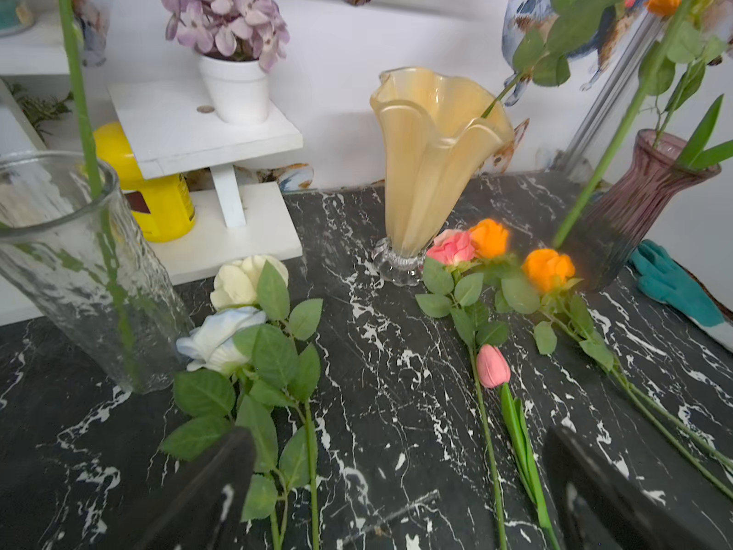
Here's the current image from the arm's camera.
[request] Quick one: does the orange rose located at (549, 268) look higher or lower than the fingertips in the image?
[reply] Higher
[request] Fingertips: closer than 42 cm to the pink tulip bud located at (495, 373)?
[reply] Yes
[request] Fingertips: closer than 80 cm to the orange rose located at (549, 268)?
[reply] Yes
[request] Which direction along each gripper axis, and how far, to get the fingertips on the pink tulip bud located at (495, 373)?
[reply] 10.4 cm to the right, then 16.4 cm down, then 19.4 cm forward
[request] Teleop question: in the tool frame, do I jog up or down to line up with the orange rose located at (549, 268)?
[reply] Down
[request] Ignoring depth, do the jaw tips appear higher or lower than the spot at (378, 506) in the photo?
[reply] Higher
